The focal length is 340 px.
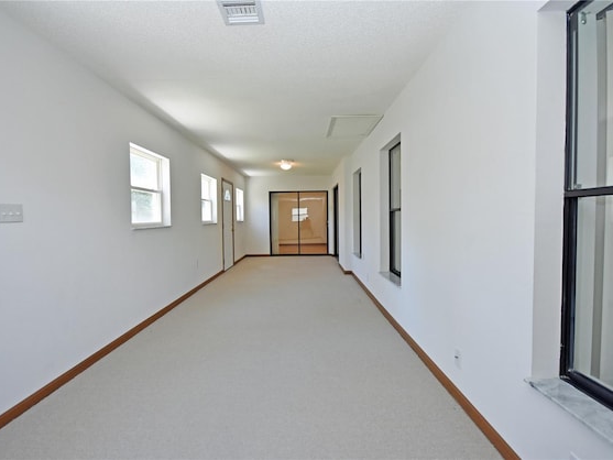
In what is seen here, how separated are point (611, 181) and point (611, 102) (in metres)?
0.29

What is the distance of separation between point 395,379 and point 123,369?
6.89 ft

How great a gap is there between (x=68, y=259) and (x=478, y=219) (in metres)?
2.81

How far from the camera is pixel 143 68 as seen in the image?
268 cm

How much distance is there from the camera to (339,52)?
247cm

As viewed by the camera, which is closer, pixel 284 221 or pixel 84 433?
pixel 84 433

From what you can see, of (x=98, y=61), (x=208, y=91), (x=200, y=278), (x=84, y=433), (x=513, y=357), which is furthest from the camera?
(x=200, y=278)

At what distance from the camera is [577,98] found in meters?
1.36

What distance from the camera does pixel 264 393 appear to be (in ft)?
7.41

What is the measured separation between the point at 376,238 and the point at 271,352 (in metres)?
2.31

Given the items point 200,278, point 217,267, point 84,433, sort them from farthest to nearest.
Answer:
1. point 217,267
2. point 200,278
3. point 84,433

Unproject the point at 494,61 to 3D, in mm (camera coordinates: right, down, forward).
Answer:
(946, -849, 1695)

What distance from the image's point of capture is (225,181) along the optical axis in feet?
24.6

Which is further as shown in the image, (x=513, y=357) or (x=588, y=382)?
(x=513, y=357)

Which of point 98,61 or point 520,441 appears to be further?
point 98,61

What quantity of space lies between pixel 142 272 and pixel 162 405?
1.89 meters

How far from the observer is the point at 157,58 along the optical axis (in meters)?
2.52

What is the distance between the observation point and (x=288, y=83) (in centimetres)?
301

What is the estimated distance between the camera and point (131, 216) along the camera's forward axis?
3.46m

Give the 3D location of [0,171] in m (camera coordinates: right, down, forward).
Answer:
(-1.77, -0.34, 1.93)

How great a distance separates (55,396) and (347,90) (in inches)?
132

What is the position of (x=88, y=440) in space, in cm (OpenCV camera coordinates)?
(-116, 113, 179)

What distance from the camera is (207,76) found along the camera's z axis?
2.84 m
